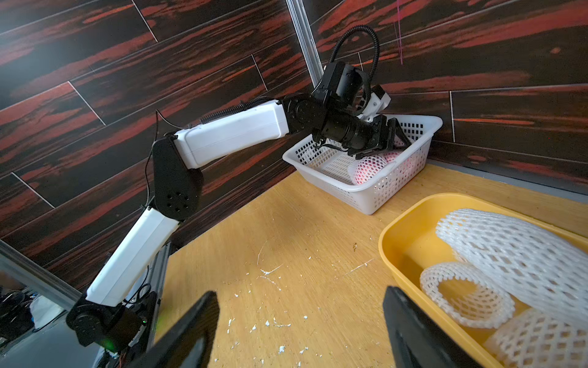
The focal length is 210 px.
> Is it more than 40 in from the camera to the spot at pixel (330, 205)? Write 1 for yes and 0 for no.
0
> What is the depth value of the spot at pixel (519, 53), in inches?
11.6
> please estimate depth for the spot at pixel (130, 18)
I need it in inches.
20.8
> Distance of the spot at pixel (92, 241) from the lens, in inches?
24.9
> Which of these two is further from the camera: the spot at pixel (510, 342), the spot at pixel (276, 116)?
spot at pixel (276, 116)
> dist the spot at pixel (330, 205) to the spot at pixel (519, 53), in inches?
15.9
